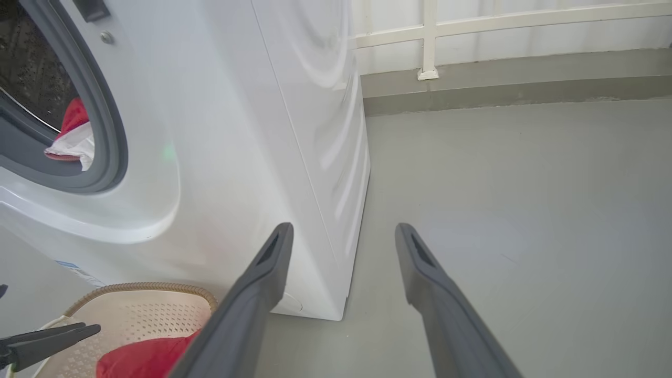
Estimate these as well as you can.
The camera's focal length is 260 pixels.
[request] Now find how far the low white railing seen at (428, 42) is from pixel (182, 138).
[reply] The distance of pixel (182, 138) from the low white railing seen at (428, 42) is about 84.0 centimetres.
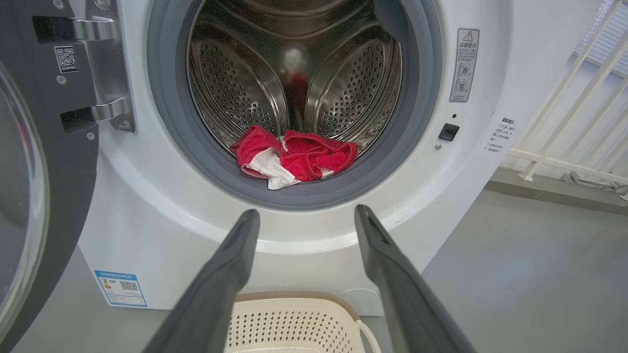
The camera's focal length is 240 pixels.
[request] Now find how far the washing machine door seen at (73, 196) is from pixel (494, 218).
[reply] The distance of pixel (494, 218) from the washing machine door seen at (73, 196) is about 130.4 centimetres.
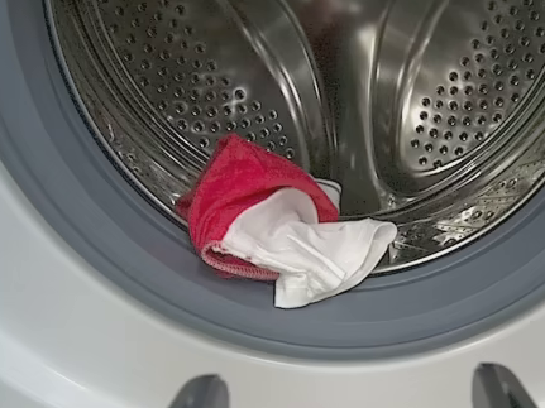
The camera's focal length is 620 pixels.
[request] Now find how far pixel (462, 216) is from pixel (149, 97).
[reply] The distance of pixel (149, 97) from pixel (462, 216) is about 19.5 centimetres.
